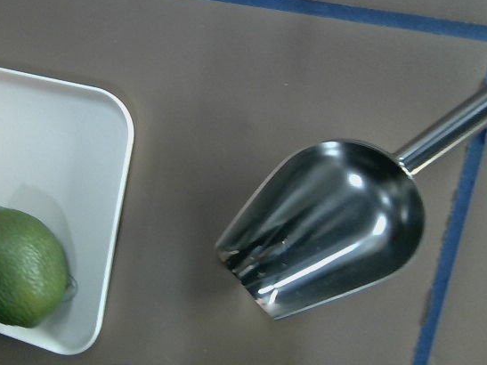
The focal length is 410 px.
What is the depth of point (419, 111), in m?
0.285
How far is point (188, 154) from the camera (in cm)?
32.3
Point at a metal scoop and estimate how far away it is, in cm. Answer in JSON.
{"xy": [333, 222], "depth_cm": 27.8}
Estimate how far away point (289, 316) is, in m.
0.316
